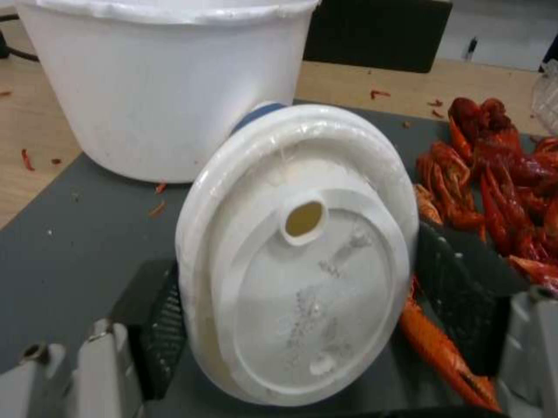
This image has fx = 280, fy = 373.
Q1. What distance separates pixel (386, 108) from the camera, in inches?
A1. ~13.5 in

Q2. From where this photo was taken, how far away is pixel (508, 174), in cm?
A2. ~19.8 cm

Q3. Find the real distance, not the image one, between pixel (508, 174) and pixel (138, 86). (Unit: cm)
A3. ~24.6 cm

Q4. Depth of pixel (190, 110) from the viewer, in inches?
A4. ~6.7 in

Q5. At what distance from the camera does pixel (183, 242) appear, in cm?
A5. ~8.9 cm

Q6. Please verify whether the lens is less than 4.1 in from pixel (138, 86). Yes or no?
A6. no

